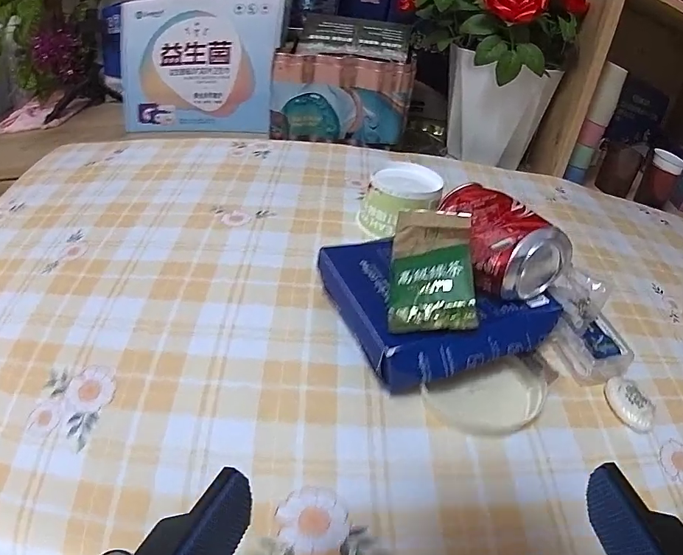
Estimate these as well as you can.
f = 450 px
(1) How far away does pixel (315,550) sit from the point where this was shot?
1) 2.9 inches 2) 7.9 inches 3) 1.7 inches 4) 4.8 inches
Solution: 2
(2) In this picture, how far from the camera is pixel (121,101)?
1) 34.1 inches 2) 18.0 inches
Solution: 1
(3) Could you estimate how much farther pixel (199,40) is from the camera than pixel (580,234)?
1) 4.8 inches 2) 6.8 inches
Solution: 1
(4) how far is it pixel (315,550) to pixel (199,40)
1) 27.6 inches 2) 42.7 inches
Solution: 1
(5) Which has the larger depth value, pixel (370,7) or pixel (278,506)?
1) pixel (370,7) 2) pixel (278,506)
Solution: 1
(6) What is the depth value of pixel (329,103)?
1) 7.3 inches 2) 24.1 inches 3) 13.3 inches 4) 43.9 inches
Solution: 2
